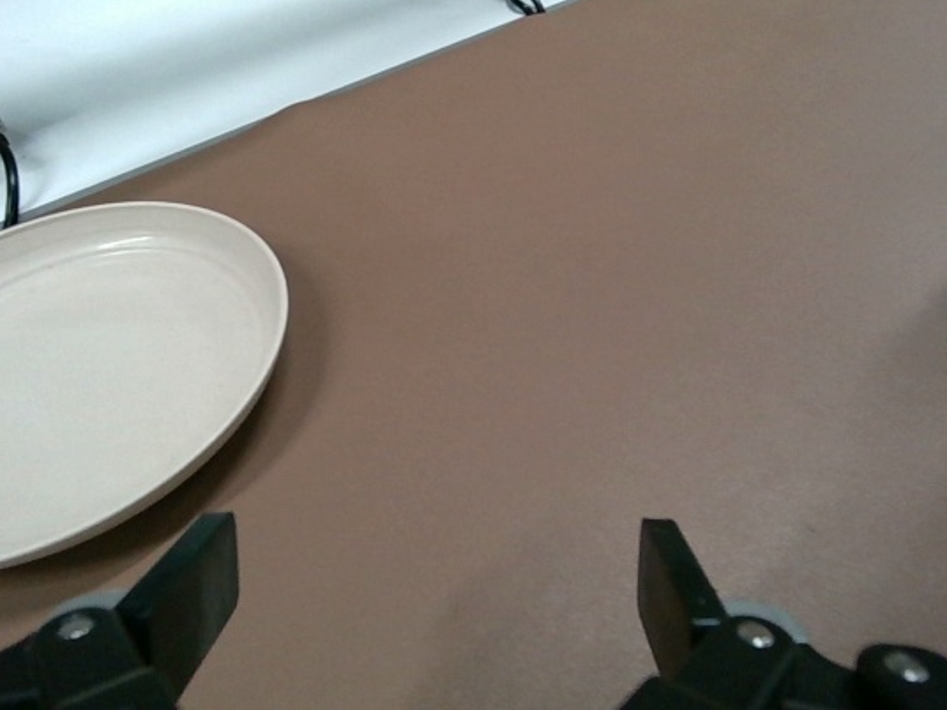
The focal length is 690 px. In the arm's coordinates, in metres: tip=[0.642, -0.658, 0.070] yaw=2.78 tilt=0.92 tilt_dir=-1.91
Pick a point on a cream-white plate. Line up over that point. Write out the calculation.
Cream-white plate: at (98, 343)
Going straight down, the gripper lands at: (459, 665)
Offset right in the image ≈ -0.171 m
Offset up in the image ≈ 0.141 m
Image right, in the arm's axes = (cos(yaw), sin(yaw)) = (cos(2.78), sin(2.78)) = (-0.935, 0.354)
Image up, in the arm's axes = (-sin(yaw), cos(yaw)) = (-0.354, -0.935)
Move = offset right × image right + offset up × image up = -0.171 × (-0.935, 0.354) + 0.141 × (-0.354, -0.935) = (0.110, -0.192) m
Goal = tip + move = (0.642, -0.658) + (0.110, -0.192) = (0.752, -0.850) m
Length of the move = √(0.110² + (-0.192)²) = 0.221 m
Lined up to begin with (within 0.02 m)? 0.221 ≥ 0.02, so no
